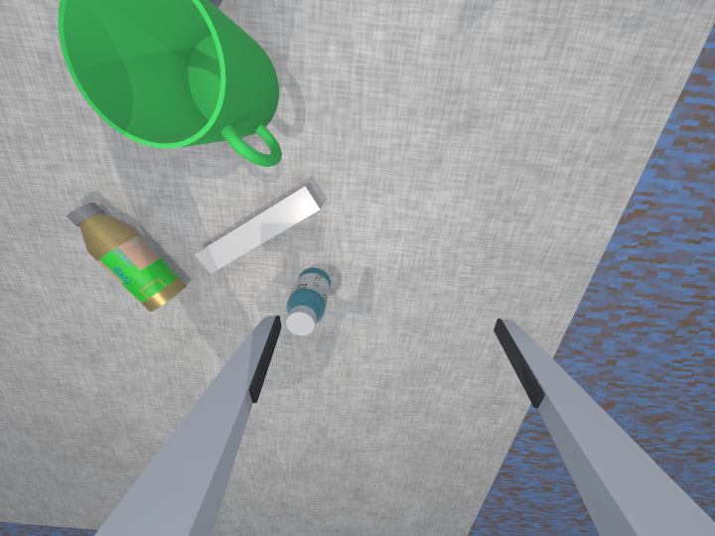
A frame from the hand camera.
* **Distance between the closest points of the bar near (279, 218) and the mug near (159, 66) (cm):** 4.1
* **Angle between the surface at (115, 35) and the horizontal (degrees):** 89
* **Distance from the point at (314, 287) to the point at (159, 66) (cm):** 24.7
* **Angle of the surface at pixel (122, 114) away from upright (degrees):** 0
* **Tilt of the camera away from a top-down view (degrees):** 26
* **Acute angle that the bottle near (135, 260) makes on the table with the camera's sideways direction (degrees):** 59
